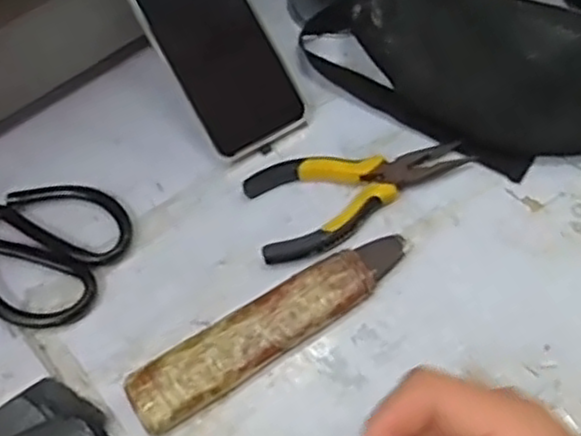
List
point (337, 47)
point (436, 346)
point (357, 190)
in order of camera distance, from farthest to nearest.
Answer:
1. point (337, 47)
2. point (357, 190)
3. point (436, 346)

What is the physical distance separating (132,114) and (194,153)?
6.4 centimetres

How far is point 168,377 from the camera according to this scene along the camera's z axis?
43.8 centimetres

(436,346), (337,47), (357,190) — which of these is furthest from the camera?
(337,47)

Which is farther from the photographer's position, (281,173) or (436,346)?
(281,173)

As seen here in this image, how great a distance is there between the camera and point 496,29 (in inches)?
19.25

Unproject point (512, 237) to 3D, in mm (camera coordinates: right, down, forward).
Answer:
(149, 13, 472)

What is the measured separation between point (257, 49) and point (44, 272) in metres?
0.207

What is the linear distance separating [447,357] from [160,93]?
0.287 metres

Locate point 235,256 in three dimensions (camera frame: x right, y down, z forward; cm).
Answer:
(-3.5, 2.5, 48.7)

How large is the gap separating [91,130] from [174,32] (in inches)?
3.99

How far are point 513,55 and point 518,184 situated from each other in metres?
0.090

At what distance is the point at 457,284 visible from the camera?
18.08 inches

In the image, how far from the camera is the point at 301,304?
17.74 inches

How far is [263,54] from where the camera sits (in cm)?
51.5

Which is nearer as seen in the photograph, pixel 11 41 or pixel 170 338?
pixel 170 338

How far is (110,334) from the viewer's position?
0.472 m

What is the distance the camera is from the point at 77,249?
1.631 ft

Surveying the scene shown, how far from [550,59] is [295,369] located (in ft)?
0.890

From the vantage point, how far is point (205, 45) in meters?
0.509

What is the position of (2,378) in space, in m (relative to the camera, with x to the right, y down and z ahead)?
(-0.173, 0.097, 0.468)

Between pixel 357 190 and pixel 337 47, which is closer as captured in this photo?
pixel 357 190

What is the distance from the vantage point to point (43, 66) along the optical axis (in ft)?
1.846
